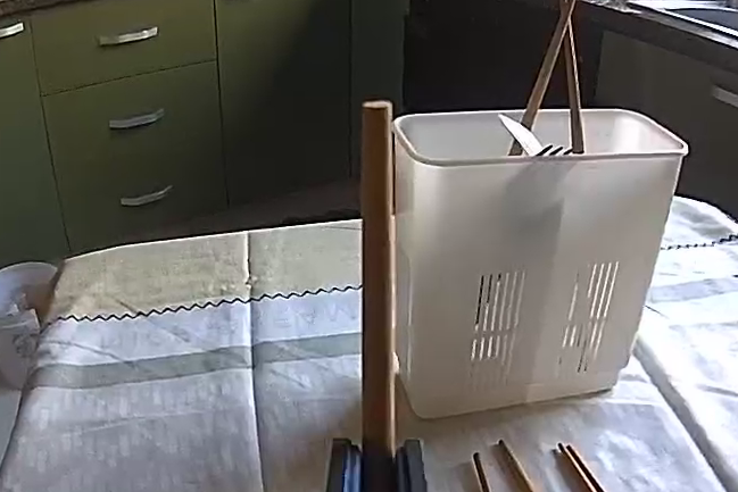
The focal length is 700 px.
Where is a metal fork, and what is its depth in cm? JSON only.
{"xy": [540, 149], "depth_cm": 33.1}
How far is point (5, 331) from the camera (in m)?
1.372
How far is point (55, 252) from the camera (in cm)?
175.7
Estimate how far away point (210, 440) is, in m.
0.378
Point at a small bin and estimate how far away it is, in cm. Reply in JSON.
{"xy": [10, 320], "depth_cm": 137.1}
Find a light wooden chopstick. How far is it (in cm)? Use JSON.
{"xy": [376, 252], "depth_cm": 12.3}
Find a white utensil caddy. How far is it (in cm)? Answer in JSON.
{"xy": [539, 286], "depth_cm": 35.1}
